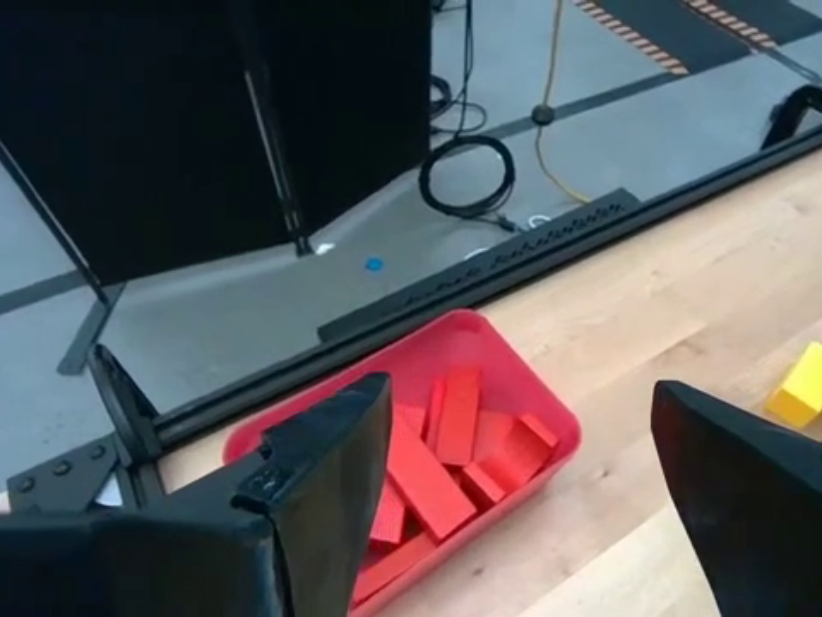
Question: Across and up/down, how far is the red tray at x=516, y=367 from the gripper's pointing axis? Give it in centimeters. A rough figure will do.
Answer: 1 right and 10 down

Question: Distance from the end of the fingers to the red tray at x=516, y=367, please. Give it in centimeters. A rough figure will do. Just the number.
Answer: 26

